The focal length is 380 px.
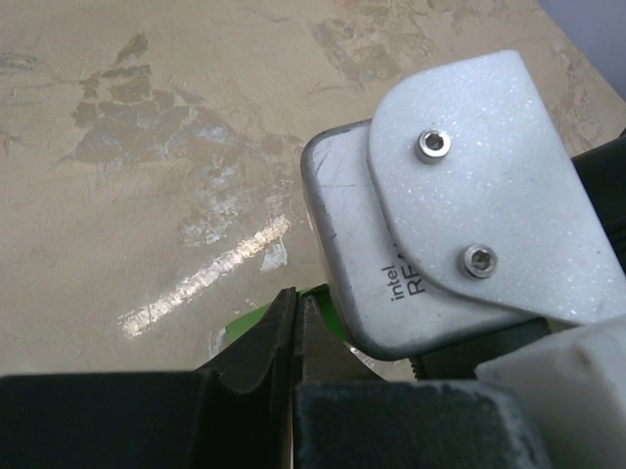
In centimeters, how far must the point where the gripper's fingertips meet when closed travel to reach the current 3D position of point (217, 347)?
10.6

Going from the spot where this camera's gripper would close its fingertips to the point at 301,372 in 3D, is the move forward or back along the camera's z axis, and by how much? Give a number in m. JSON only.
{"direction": "back", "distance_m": 0.073}

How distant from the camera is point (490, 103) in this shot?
64mm

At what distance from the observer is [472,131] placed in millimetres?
62

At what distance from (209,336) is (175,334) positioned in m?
0.020

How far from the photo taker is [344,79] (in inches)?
13.62

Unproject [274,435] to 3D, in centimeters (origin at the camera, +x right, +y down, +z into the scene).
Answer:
(-0.7, 3.2, 6.2)

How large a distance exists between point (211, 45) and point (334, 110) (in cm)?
11.2

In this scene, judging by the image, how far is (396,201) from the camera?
0.197 feet

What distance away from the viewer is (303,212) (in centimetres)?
28.3

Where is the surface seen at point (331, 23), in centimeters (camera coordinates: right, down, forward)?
(1.1, -20.7, 36.6)

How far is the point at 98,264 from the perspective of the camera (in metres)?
0.222

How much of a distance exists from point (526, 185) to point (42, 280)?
24.1 centimetres

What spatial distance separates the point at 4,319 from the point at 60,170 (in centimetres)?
9.1

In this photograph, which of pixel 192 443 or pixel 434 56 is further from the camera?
pixel 434 56

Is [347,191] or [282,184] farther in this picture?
[282,184]

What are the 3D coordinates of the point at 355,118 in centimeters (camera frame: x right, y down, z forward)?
(3.2, -10.4, 33.4)

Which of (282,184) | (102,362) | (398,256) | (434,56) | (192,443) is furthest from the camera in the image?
(434,56)

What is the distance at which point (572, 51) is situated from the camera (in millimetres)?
525

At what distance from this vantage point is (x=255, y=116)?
297mm

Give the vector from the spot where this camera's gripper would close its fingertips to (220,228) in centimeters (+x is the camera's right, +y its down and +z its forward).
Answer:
(-5.8, -3.1, 10.8)

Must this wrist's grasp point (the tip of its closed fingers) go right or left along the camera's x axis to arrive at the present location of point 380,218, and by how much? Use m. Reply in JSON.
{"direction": "right", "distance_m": 0.018}

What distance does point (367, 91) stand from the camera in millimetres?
351

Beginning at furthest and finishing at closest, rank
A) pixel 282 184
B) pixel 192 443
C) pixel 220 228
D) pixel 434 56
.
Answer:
pixel 434 56 > pixel 282 184 > pixel 220 228 > pixel 192 443

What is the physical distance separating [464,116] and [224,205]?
219mm

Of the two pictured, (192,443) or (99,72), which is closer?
(192,443)
